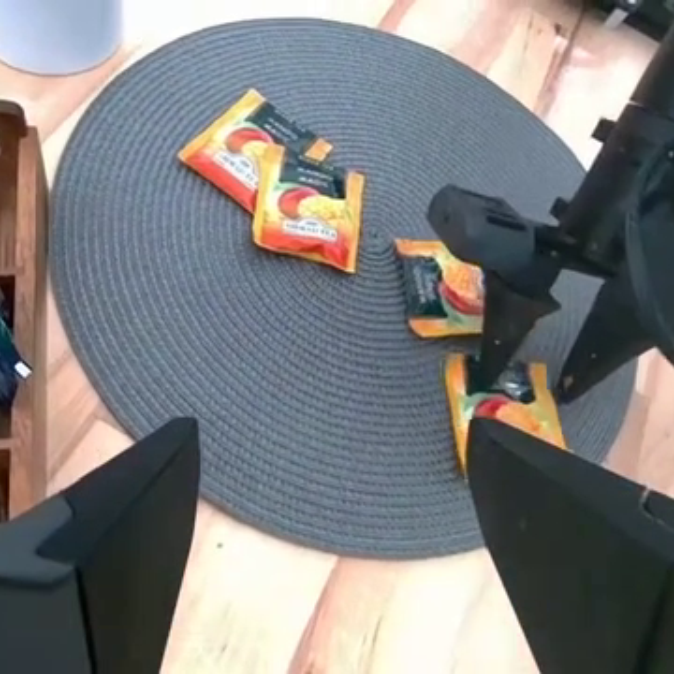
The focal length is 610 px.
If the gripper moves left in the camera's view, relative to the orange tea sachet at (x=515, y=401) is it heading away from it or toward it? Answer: away from it
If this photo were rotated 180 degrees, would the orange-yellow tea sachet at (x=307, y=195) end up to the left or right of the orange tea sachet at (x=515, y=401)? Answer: right
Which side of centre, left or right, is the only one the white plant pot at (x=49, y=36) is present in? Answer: left
